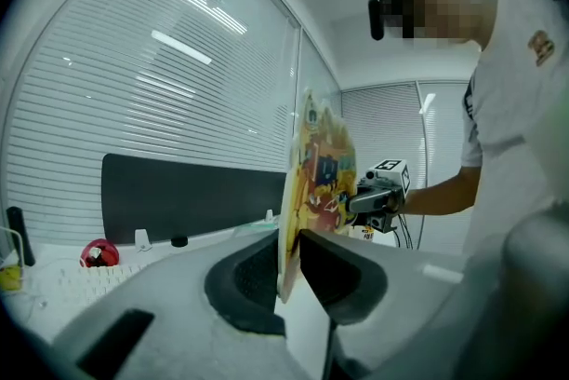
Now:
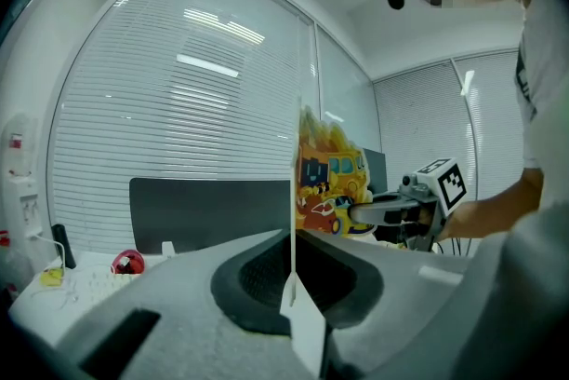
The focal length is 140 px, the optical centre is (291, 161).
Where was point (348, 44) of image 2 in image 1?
[326, 53]
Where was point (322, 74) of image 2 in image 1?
[299, 76]
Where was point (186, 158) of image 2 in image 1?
[165, 139]
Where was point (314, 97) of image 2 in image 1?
[290, 97]
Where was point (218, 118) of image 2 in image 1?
[201, 102]
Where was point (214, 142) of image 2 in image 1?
[195, 125]
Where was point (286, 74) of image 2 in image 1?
[269, 71]
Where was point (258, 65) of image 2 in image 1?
[246, 57]
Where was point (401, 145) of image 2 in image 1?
[360, 151]
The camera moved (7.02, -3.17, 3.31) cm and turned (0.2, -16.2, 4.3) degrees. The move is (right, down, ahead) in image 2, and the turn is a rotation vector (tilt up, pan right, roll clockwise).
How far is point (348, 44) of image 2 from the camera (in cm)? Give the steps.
Same point in image 1: (326, 53)
Lens distortion: too large to triangulate
Depth ~ 133.4 cm
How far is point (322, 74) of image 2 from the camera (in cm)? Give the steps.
Same point in image 1: (299, 76)
Lens distortion: too large to triangulate
Depth ~ 94.9 cm
